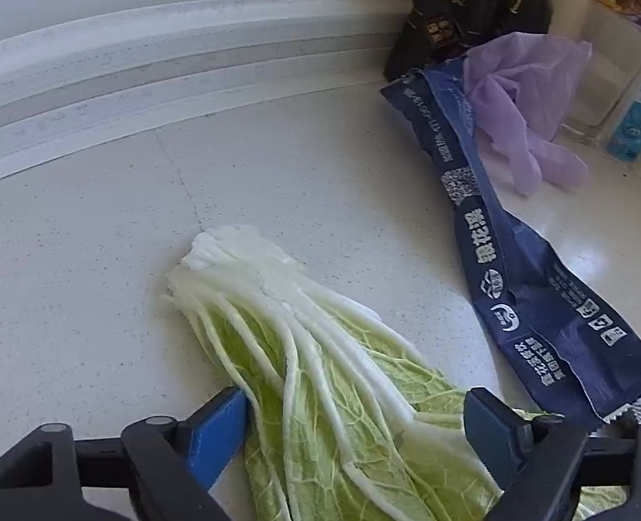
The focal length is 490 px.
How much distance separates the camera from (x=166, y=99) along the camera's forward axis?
0.878 feet

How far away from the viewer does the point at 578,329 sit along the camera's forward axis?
0.187 meters

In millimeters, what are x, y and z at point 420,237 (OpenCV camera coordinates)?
(51, -12, 242)

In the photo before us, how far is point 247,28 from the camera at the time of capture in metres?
0.271

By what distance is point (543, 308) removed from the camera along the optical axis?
8.10 inches

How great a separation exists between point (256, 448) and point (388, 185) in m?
0.168

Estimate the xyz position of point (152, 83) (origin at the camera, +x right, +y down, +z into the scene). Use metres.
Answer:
(-0.100, -0.104, 0.259)

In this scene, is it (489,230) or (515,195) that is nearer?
(489,230)

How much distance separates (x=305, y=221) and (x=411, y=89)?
0.115 metres

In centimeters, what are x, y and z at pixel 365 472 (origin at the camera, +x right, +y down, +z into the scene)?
(1.3, 6.5, 13.7)

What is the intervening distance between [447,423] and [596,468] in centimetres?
7.8

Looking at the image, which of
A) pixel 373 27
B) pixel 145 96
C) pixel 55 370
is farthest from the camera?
pixel 373 27

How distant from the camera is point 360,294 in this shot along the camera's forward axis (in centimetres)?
20.9

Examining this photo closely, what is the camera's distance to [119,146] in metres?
0.244

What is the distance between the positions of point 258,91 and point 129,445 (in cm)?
26.2

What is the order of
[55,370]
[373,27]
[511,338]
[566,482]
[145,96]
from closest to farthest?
[566,482] < [55,370] < [511,338] < [145,96] < [373,27]

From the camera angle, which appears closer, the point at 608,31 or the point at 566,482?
the point at 566,482

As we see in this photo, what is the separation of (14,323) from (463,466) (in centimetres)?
17.5

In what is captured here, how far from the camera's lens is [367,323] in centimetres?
17.9

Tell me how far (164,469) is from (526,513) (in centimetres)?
6.0

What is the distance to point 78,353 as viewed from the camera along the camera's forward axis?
0.164m

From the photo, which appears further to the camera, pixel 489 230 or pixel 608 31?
pixel 608 31

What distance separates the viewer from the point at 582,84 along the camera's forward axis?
362mm
